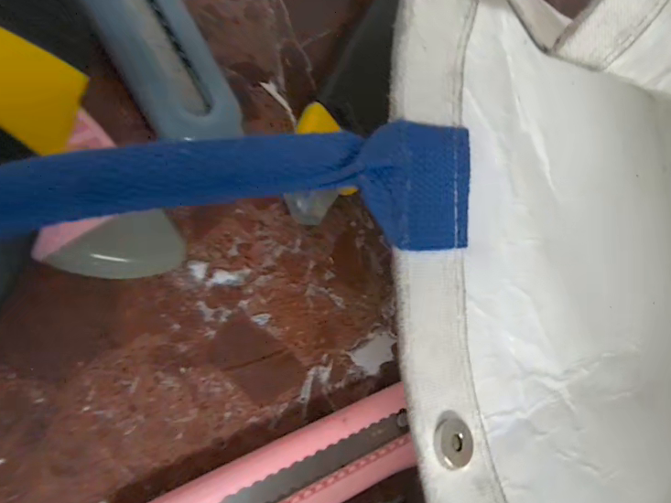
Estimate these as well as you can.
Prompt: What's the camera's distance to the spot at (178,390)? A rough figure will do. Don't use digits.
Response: twenty-two centimetres

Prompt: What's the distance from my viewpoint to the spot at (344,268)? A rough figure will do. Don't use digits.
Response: twenty-five centimetres

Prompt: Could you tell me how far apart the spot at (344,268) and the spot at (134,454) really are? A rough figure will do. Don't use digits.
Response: nine centimetres

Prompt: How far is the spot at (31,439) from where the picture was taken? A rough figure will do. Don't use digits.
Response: twenty centimetres

